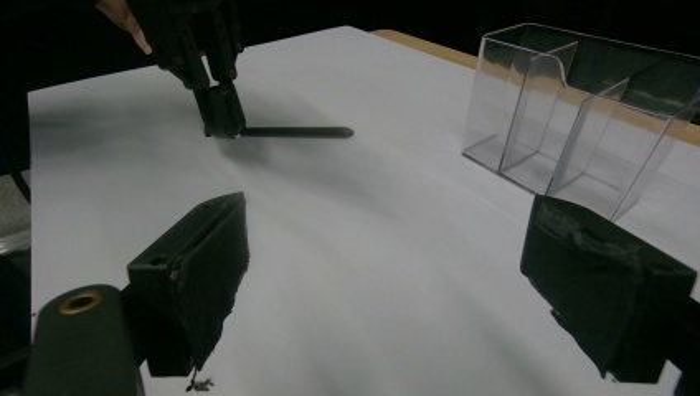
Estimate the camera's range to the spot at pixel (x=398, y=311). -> 205 mm
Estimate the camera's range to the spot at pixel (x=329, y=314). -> 204 mm
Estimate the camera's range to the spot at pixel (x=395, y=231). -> 253 mm
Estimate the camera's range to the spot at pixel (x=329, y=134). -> 354 mm
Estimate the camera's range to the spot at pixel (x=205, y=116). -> 274 mm
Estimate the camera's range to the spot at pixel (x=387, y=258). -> 235 mm
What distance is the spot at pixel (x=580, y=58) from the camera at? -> 263 mm
